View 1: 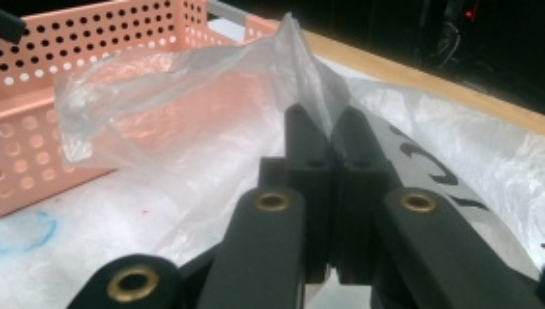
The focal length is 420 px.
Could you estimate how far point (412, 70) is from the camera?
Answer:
About 56.4 centimeters
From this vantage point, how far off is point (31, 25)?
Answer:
About 44.8 centimeters
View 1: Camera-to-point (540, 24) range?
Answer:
About 157.1 centimeters
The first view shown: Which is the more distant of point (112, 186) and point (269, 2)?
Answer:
Point (269, 2)
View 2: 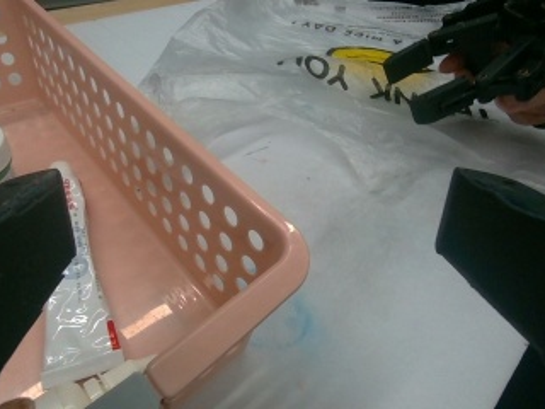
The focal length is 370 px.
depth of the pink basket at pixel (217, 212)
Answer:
About 15.5 centimeters
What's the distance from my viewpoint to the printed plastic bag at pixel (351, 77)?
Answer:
About 39.8 centimeters
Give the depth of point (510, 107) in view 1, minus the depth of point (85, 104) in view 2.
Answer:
26.2 centimeters
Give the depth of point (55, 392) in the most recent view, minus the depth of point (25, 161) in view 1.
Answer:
-17.8 centimeters
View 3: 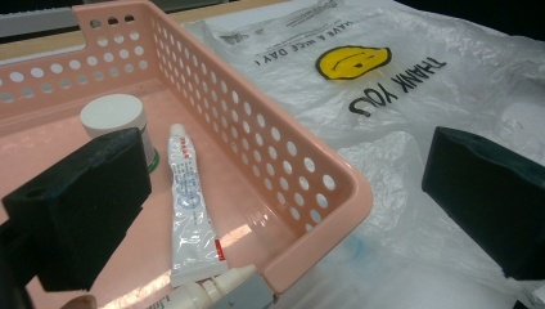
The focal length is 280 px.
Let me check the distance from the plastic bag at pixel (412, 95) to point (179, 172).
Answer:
About 27.9 centimeters
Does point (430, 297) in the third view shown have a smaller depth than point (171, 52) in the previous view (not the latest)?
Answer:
Yep
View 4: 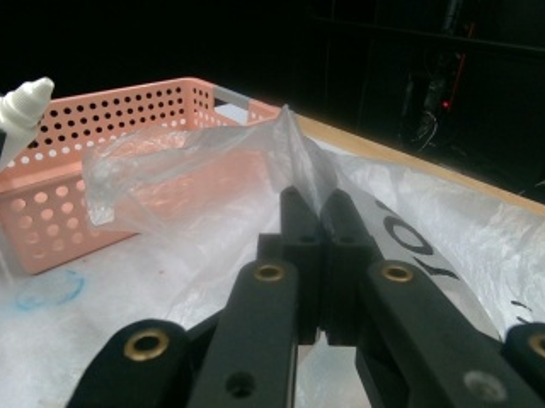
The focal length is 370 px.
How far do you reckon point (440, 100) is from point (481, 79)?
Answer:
About 21.6 centimeters
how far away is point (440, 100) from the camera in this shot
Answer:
About 188.2 centimeters
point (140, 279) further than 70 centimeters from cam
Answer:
Nope
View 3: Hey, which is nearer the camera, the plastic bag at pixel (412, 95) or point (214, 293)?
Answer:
Point (214, 293)
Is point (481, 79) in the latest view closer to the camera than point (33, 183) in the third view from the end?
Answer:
Nope
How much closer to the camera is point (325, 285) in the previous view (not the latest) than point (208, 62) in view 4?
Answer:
95.4 centimeters
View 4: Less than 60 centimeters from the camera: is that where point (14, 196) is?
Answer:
Yep
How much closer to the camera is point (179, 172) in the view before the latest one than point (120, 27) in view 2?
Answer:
19.4 centimeters
